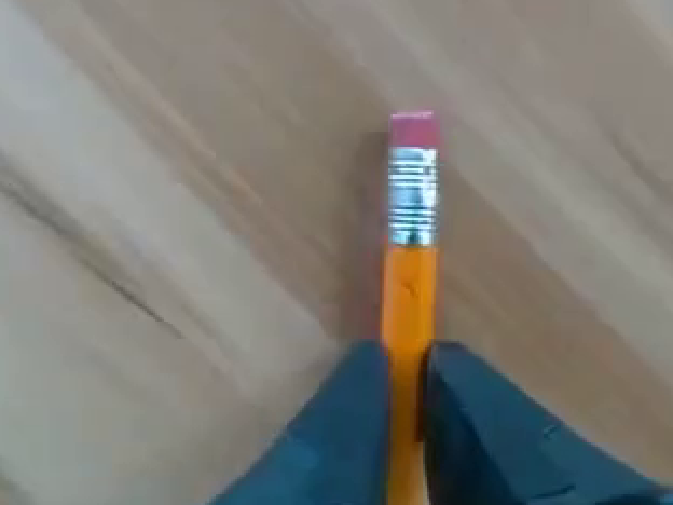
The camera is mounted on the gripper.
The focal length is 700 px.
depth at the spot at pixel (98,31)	4.3 in
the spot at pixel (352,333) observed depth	4.3 in
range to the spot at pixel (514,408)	3.1 in
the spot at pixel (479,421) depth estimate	2.9 in
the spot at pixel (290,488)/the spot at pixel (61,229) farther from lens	The spot at pixel (61,229)
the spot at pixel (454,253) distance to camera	4.2 in
